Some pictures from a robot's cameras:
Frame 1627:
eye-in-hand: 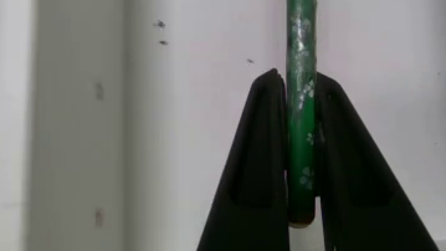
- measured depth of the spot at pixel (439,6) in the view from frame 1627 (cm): 27.7
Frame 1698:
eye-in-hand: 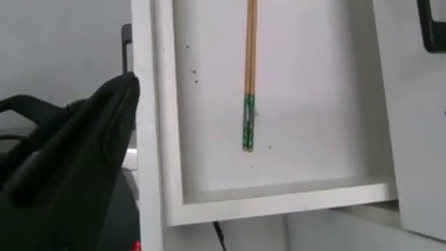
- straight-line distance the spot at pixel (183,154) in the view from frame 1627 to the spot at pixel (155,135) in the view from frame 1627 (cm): 2.2
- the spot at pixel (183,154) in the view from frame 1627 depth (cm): 27.2
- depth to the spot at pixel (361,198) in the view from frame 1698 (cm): 39.8
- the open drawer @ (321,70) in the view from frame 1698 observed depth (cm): 54.3
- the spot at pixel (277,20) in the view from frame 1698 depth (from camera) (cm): 54.5
